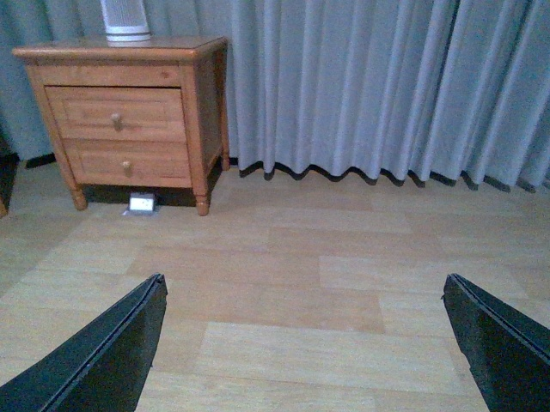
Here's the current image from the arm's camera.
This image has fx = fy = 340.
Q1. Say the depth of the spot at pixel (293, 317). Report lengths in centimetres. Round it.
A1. Approximately 77 cm.

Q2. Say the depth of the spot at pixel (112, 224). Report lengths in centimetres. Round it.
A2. Approximately 109 cm.

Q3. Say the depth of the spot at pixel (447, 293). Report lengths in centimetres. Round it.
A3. Approximately 10 cm.

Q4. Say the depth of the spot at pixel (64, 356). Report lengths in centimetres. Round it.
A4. Approximately 7 cm.

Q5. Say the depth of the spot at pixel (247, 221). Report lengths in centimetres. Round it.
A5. Approximately 110 cm.

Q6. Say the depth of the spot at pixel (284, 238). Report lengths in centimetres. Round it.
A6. Approximately 103 cm.

